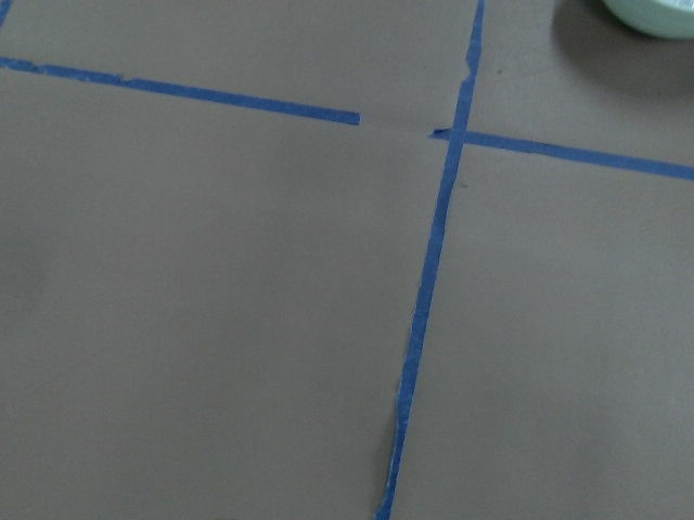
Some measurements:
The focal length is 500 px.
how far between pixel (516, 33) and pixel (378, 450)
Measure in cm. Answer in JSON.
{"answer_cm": 31.4}

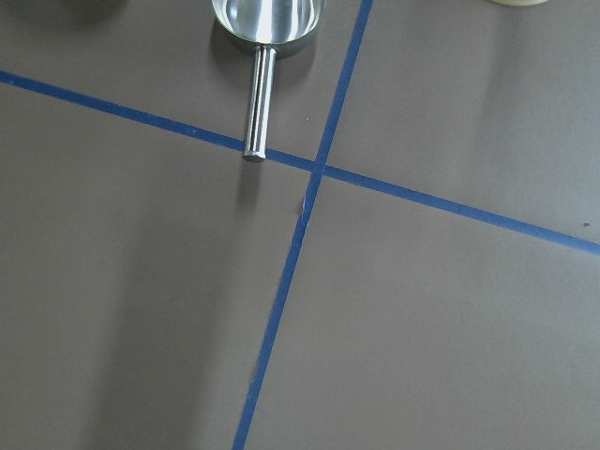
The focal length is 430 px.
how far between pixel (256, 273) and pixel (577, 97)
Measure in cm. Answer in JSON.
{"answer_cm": 34.7}

